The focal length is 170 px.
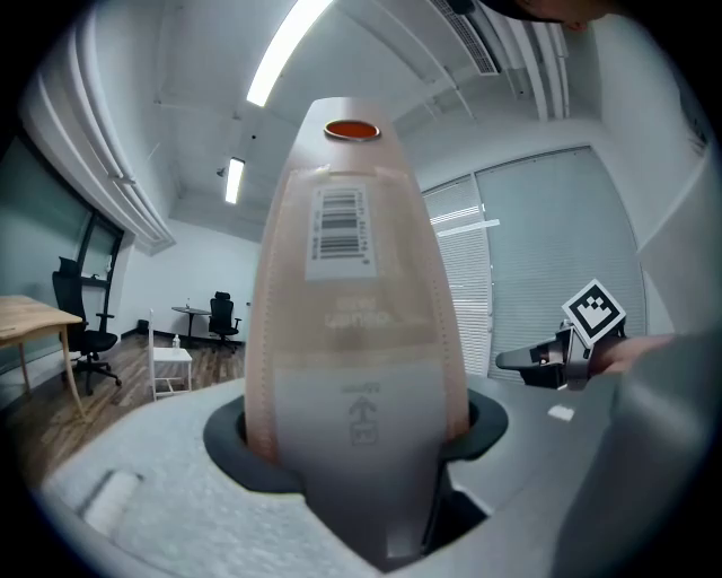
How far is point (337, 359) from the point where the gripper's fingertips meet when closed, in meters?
0.05

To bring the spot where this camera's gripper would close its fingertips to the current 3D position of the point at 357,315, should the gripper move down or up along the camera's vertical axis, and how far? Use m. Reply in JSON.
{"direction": "up", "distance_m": 0.041}

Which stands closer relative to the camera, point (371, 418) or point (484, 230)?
point (371, 418)

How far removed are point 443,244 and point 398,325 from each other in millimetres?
1502

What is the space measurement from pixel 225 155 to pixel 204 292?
2733mm

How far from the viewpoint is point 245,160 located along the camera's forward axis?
2.22 metres

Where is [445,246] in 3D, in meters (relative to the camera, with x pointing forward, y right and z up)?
(1.334, 0.722, 0.353)

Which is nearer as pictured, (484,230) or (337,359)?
(337,359)

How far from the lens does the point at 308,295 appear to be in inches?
3.16

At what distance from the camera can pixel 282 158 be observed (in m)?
2.30

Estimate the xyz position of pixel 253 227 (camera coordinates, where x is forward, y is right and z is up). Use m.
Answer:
(3.657, -2.610, 1.494)

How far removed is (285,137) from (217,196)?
94.76 inches

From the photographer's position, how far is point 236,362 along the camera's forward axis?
238.5cm

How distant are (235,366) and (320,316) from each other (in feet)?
10.56

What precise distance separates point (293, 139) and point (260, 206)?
7.055 feet

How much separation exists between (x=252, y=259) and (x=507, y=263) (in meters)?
4.50

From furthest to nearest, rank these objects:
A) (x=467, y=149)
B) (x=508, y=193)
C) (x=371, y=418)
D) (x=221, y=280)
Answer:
(x=221, y=280) → (x=467, y=149) → (x=508, y=193) → (x=371, y=418)

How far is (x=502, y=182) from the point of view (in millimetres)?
985

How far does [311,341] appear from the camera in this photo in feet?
0.24

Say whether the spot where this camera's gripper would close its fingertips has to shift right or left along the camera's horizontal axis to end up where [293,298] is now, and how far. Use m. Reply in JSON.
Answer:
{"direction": "left", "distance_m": 0.040}

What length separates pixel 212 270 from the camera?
303.0 centimetres

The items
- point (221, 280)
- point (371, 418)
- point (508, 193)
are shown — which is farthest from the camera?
point (221, 280)

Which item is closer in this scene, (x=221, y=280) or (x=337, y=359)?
(x=337, y=359)

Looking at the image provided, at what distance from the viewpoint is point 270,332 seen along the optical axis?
0.244ft

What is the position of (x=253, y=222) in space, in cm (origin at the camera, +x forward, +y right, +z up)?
(365.0, -262.0, 161.1)

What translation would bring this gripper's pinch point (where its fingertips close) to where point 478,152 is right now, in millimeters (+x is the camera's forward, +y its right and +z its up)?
(1028, 1098, 1312)

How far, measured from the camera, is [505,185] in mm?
965
